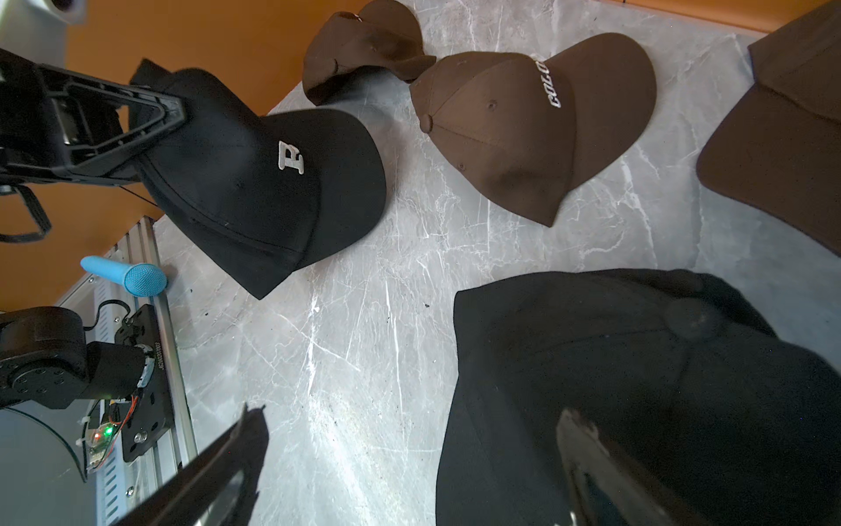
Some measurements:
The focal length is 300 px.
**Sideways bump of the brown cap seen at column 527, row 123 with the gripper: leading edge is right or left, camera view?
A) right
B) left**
A)

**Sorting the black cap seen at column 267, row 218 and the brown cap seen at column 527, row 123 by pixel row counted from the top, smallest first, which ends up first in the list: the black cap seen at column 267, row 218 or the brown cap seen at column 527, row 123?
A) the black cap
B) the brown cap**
B)

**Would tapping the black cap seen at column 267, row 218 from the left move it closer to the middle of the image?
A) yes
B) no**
A)

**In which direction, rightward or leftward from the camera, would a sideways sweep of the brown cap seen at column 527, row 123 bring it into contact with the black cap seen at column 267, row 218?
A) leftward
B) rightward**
A)

